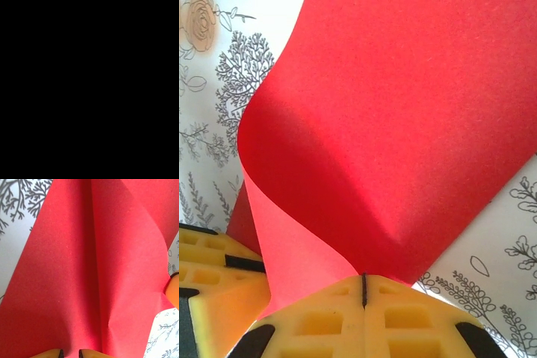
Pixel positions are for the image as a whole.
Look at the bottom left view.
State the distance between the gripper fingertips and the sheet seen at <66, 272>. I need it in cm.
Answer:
About 4.5 centimeters straight-line.
